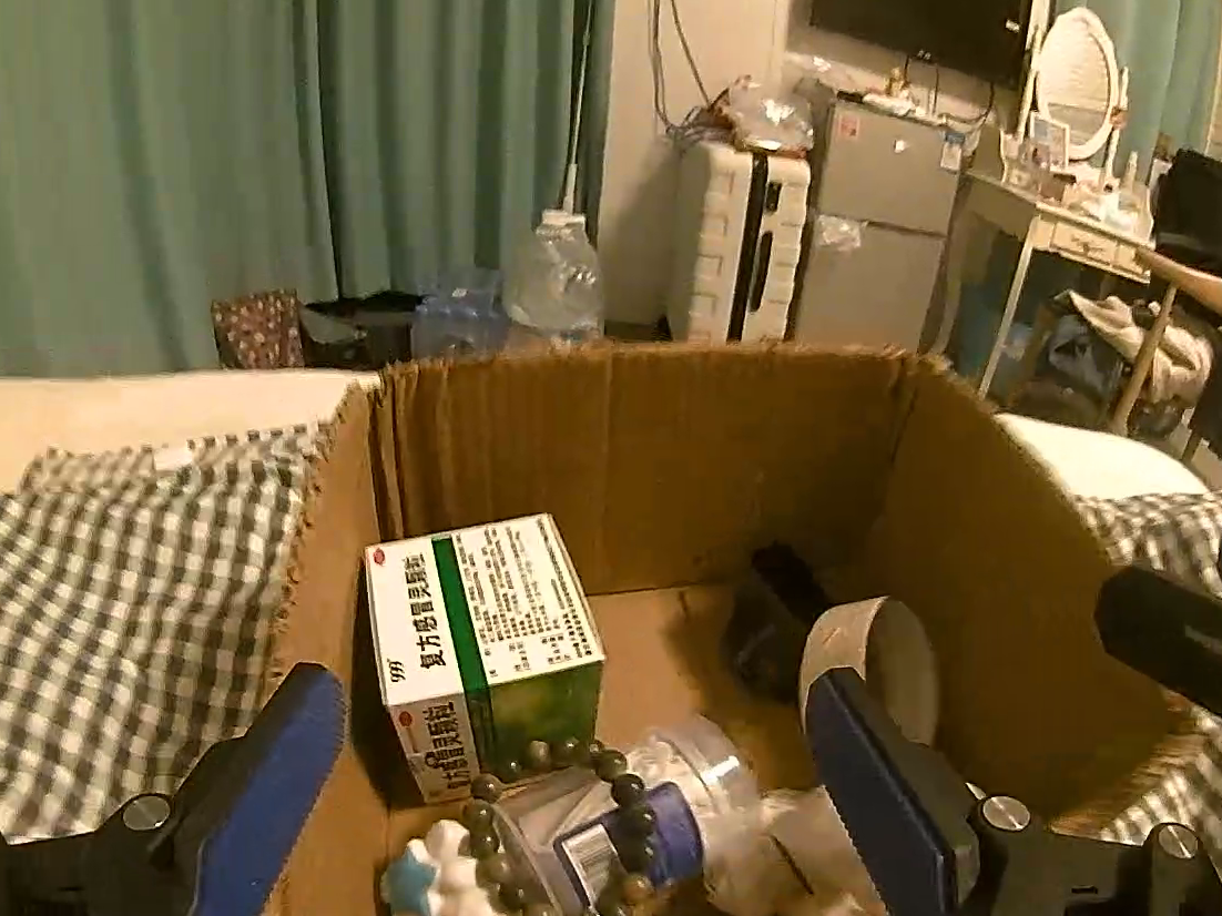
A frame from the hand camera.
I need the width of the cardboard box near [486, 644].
7.9 centimeters

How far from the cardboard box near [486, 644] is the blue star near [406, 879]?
9.2 centimeters

